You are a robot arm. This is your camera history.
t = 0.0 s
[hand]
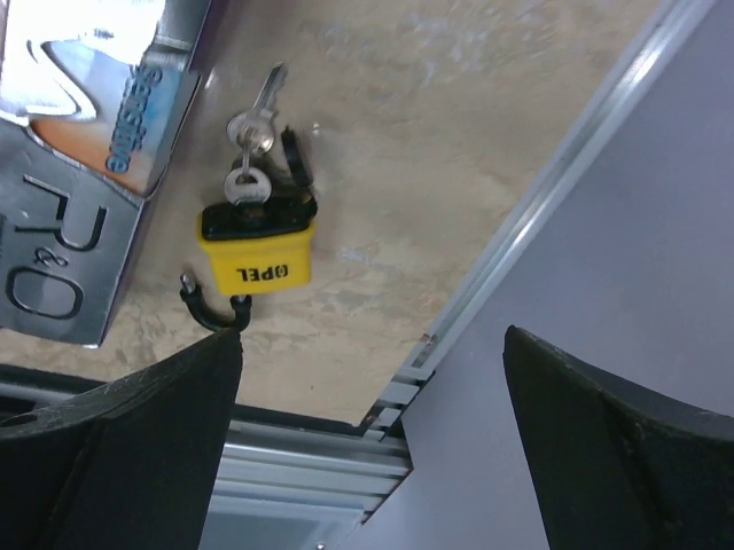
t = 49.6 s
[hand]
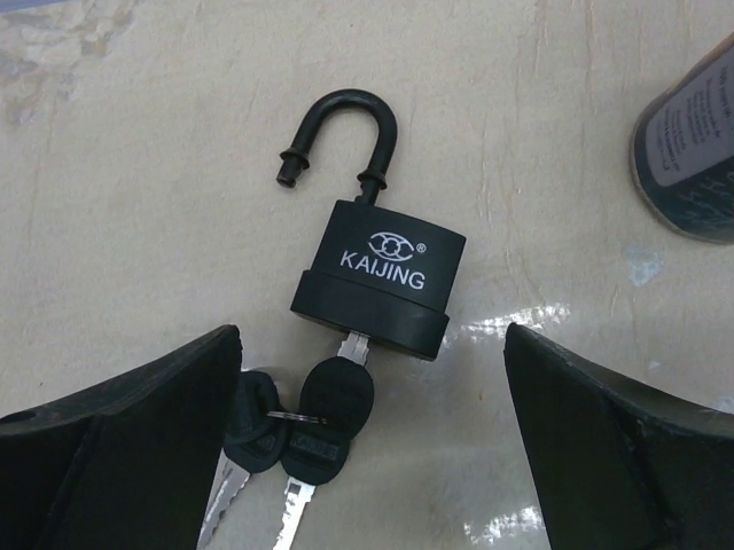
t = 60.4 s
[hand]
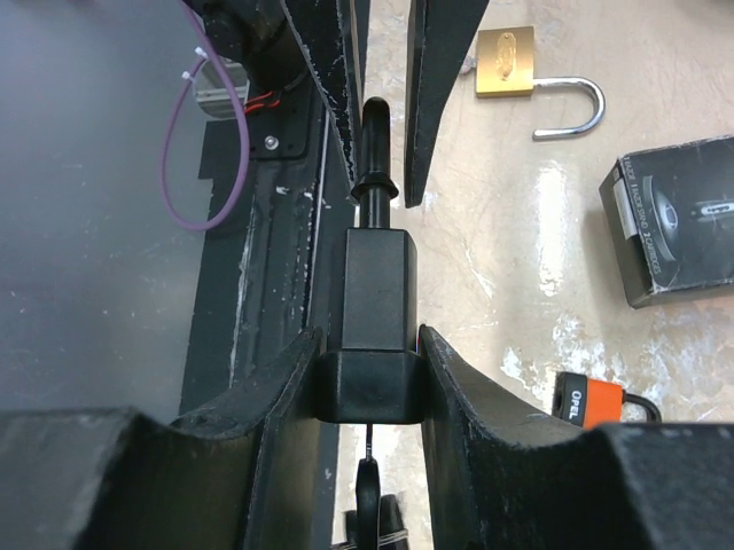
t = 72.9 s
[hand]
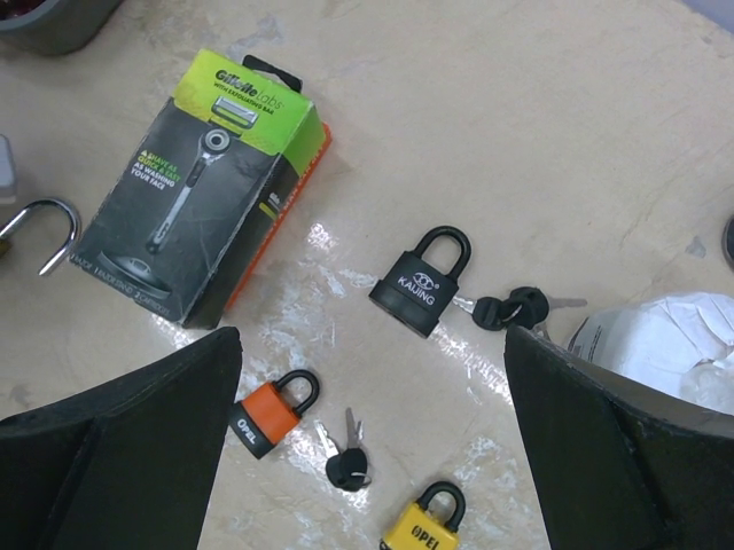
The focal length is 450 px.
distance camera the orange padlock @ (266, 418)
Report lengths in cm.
roughly 34.5 cm

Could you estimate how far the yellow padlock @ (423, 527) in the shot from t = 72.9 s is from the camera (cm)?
roughly 32.6 cm

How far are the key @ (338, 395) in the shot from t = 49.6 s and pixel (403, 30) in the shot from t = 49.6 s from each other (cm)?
roughly 16.4 cm

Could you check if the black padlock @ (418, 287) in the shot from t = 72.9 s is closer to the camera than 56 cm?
yes

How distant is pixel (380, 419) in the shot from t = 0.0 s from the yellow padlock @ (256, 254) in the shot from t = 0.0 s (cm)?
roughly 21.0 cm

